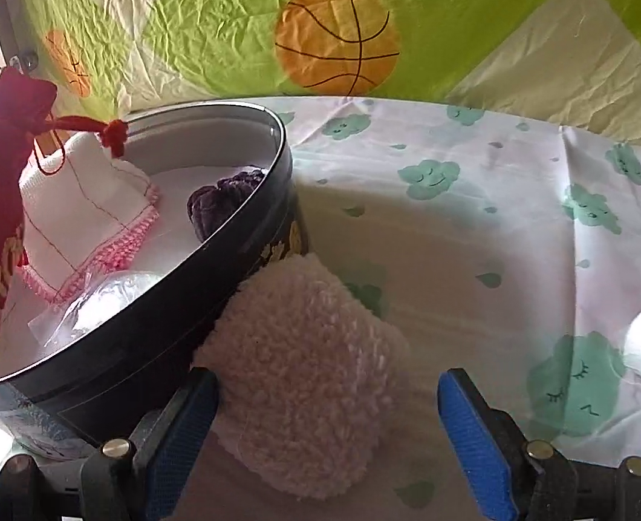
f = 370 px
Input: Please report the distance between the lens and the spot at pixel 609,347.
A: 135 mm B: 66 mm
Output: A
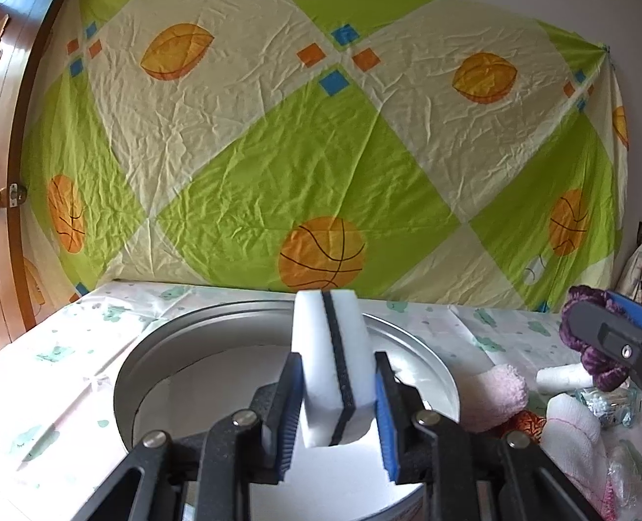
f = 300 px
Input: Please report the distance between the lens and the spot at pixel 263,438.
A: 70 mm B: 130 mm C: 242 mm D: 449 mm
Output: A
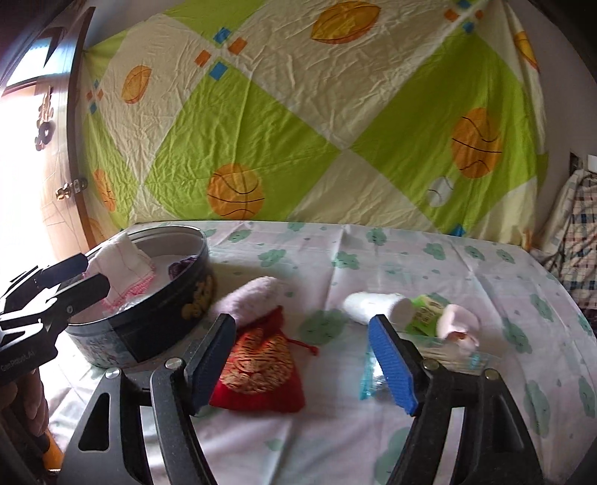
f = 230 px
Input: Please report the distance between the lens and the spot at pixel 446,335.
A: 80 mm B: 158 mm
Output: B
